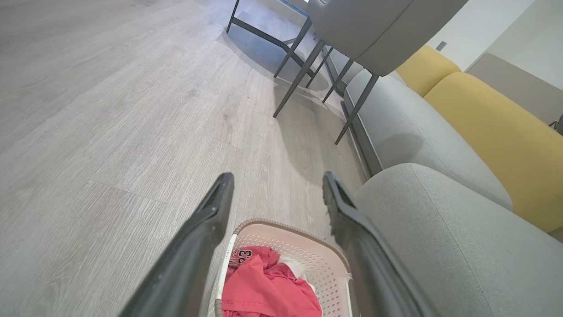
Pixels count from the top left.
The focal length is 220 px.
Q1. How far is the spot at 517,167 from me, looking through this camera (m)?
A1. 1.169 meters

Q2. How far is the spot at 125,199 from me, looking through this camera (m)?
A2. 0.538 meters

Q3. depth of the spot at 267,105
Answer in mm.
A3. 1163 millimeters

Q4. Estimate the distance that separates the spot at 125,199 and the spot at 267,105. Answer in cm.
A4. 79.2 centimeters

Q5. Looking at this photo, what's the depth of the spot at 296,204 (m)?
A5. 0.789 meters

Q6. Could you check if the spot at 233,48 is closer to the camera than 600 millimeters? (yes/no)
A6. No

